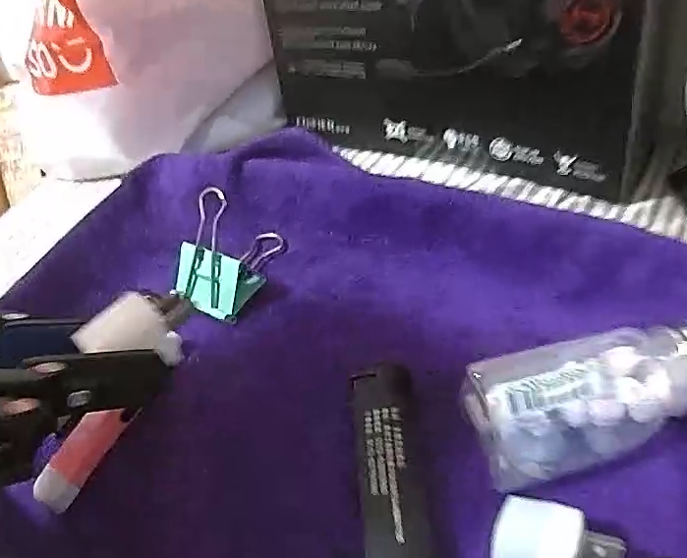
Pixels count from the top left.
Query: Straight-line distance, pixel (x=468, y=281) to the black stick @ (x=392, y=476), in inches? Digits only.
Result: 3.8
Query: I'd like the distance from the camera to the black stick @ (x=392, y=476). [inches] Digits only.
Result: 6.8
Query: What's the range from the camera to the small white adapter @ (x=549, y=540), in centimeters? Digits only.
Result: 13.7
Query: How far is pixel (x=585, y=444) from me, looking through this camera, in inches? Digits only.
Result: 6.4
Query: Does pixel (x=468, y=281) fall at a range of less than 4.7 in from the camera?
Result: No
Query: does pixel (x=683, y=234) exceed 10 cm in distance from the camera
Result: Yes
